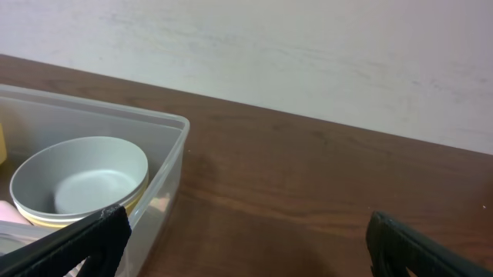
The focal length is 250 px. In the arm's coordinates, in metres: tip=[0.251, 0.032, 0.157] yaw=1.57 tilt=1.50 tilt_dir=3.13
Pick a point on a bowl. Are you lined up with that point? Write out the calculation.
Bowl: pixel (86, 174)
Where the gripper would land, going straight down: below the picture
Error right in the picture ~ -0.177 m
Error up in the picture ~ 0.169 m
Picture right, in the arm's axes = (cos(yaw), sin(yaw)) = (cos(1.57), sin(1.57)) = (0.001, 1.000)
Picture up, in the arm's axes = (-sin(yaw), cos(yaw)) = (-1.000, 0.001)
Move = error right * picture right + error up * picture up = -0.177 * (0.001, 1.000) + 0.169 * (-1.000, 0.001) = (-0.169, -0.177) m
Goal = tip + move = (0.251, 0.032) + (-0.169, -0.177) = (0.082, -0.145) m
Length of the move = sqrt((-0.169)**2 + (-0.177)**2) = 0.245 m
Lined up (within 0.02 m)? 0.245 >= 0.02, so no
